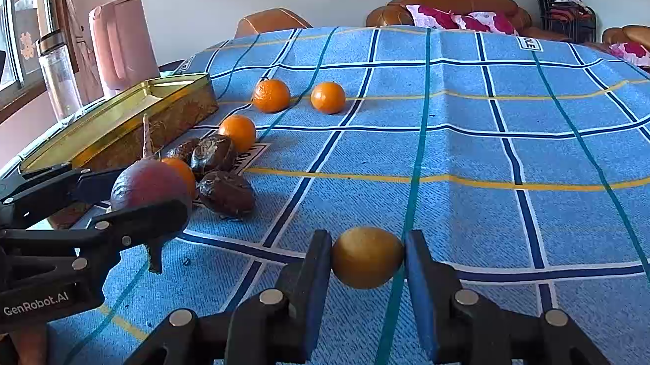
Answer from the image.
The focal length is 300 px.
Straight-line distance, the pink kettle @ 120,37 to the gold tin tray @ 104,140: 13.1 inches.
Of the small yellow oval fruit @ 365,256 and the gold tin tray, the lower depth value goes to the small yellow oval fruit.
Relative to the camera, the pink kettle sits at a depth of 15.5 inches.
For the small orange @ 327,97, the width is 1.5 inches.
